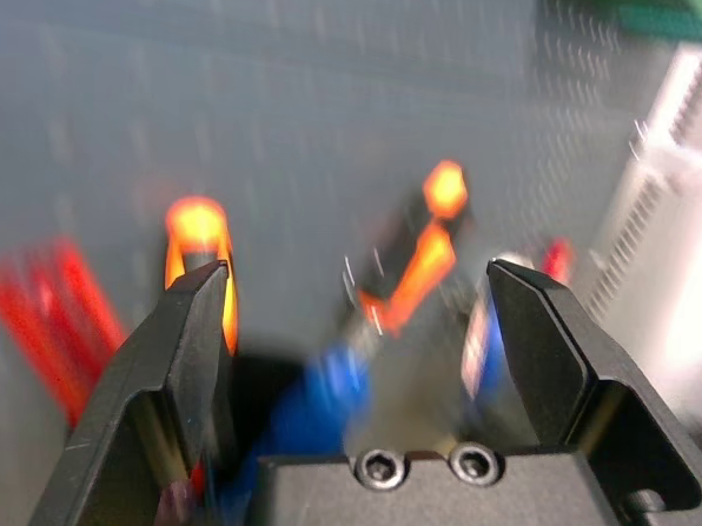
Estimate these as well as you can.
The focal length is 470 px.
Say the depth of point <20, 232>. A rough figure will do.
Measured from the camera, point <20, 232> is 6 inches away.
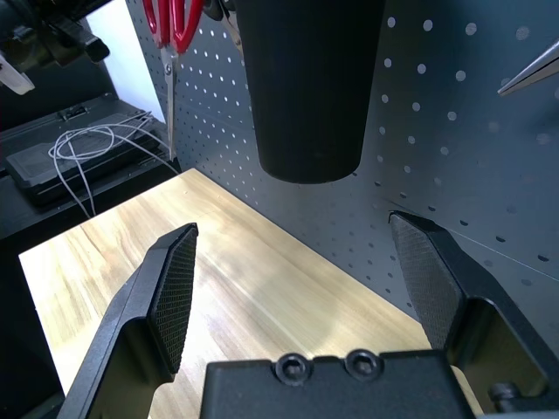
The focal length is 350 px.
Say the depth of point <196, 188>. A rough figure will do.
Measured from the camera, point <196, 188> is 21 inches away.
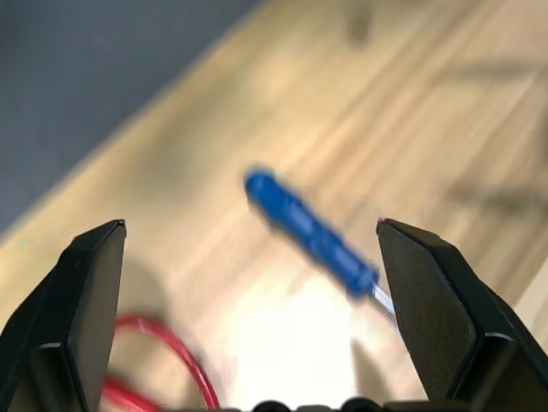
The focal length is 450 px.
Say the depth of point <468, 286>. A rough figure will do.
Measured from the camera, point <468, 286> is 4 inches away.
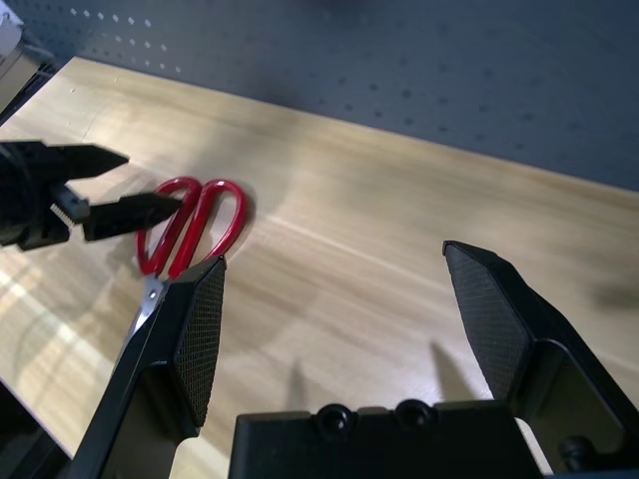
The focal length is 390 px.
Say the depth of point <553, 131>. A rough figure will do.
Measured from the camera, point <553, 131> is 9 inches away.
